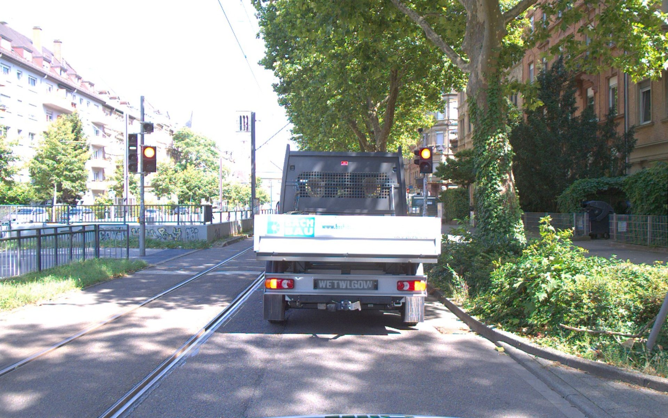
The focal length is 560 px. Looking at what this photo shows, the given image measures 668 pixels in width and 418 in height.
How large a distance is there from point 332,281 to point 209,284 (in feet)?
16.0

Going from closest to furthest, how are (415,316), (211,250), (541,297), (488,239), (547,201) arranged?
1. (541,297)
2. (415,316)
3. (488,239)
4. (211,250)
5. (547,201)

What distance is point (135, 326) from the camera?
706 centimetres

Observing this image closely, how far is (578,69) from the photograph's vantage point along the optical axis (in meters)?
13.1

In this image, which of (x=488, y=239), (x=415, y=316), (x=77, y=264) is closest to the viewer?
(x=415, y=316)

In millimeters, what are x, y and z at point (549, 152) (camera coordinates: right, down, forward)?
(9526, -2282, 25486)

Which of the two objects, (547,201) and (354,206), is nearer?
(354,206)

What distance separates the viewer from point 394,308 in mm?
7345

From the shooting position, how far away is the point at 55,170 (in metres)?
46.5

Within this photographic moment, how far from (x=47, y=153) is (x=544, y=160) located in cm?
3848

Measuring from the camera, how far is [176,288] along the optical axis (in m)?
10.6

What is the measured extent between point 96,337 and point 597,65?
445 inches

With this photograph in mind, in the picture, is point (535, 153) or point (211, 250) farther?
point (535, 153)

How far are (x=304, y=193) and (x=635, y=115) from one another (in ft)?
81.9

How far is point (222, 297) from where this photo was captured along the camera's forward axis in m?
9.32

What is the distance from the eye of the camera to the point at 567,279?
6.27 meters

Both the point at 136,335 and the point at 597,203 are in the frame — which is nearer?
the point at 136,335

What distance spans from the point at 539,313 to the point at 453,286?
9.14ft

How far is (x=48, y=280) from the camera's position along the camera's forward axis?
10361mm

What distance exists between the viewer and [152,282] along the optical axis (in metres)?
11.2

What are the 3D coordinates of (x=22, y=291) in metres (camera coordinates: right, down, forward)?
(-5.08, 1.31, 9.00)

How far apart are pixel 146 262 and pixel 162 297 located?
15.1ft

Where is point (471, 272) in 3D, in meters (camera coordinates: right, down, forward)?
(2.25, 1.08, 9.57)
